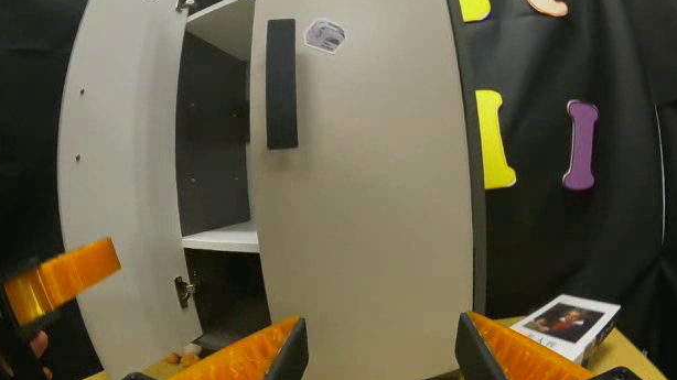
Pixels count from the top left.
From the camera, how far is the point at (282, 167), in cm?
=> 35.1 centimetres
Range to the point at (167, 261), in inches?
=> 22.3 inches
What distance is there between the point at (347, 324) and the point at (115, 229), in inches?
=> 15.3 inches
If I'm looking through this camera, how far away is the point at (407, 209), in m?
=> 0.358 metres
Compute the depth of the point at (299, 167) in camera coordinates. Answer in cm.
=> 35.2 centimetres
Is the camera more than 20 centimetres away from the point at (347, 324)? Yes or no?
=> yes
